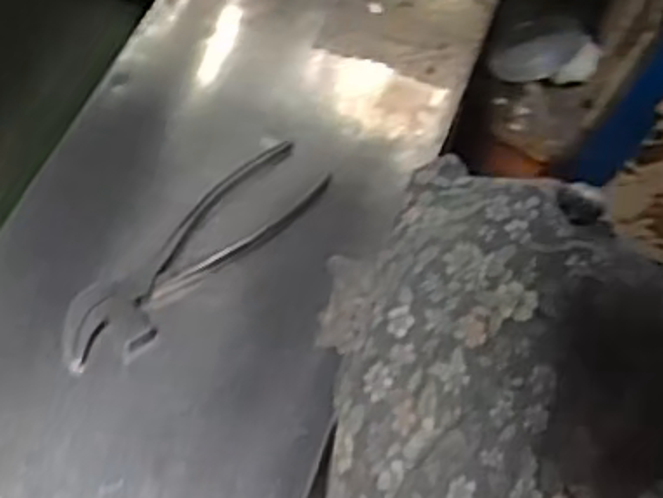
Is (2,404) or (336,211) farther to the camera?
(336,211)

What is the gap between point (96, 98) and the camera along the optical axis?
0.623 m

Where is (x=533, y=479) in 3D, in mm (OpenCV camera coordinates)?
(89, 102, 472)

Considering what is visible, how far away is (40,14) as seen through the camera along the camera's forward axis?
713 mm

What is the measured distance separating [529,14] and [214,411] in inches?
31.80

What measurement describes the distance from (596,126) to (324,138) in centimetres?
60.6

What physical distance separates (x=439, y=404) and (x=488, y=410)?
23mm

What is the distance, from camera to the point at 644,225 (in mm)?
1260

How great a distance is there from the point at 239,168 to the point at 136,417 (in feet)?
0.582

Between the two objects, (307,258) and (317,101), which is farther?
(317,101)

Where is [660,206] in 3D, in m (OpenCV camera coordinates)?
(0.386, -0.054, 1.215)

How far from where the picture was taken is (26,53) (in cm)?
71.8

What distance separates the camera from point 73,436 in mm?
526

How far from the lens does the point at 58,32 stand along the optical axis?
28.09 inches

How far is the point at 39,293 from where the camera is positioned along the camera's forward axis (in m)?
0.549

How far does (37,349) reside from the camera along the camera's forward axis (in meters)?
0.541

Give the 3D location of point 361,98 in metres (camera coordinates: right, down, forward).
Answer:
(0.020, -0.105, 0.680)

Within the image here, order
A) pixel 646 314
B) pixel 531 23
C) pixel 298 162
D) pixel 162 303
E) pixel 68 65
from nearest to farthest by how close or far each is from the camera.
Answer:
pixel 646 314
pixel 162 303
pixel 298 162
pixel 68 65
pixel 531 23

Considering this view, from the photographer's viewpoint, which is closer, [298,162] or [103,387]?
[103,387]

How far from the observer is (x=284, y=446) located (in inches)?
21.42

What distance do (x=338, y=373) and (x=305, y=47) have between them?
25.0 cm

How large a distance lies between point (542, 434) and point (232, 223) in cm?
23.0

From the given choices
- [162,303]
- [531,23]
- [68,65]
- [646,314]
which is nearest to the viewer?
[646,314]
